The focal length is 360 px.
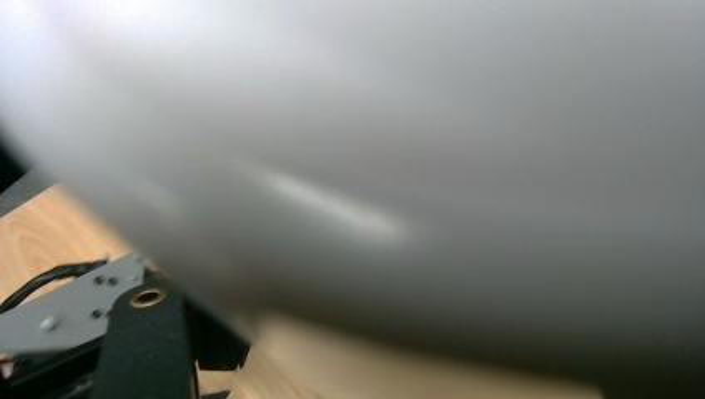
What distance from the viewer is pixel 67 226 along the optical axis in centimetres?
34.7

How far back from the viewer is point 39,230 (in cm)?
34.2

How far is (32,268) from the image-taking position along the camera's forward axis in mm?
321

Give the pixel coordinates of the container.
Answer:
[416, 167]
